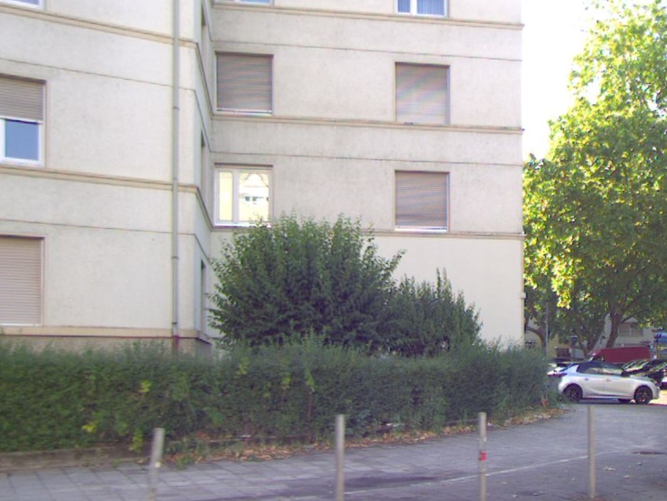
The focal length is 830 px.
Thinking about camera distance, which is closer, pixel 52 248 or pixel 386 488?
pixel 386 488

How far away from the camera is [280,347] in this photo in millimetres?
12451

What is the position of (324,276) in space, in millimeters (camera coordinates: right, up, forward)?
(-137, -445, 14550)

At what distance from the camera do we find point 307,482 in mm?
8926

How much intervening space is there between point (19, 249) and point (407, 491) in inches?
459

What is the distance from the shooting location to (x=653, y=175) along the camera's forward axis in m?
39.8

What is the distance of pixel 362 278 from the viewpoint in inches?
600

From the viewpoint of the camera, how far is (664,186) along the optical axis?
145 feet

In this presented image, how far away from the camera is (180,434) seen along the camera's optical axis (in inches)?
430

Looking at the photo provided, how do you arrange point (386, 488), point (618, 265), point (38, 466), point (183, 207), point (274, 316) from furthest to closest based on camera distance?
point (618, 265) → point (183, 207) → point (274, 316) → point (38, 466) → point (386, 488)

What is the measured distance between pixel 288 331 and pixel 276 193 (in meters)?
11.7

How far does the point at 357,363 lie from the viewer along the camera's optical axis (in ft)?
43.2

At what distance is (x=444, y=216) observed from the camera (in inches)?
959

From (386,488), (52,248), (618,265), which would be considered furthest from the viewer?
(618,265)

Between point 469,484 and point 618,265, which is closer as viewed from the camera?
point 469,484

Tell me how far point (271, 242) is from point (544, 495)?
8.07 meters

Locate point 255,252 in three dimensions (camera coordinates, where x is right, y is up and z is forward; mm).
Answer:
(-1353, -50, 15023)

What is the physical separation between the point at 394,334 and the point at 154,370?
5866 millimetres

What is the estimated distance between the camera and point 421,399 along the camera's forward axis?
46.3 ft

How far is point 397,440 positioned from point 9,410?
5.33m

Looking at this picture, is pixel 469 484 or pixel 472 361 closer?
pixel 469 484

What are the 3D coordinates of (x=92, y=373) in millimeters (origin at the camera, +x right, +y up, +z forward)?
(-2963, -1480, 10560)

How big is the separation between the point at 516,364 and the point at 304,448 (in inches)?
288
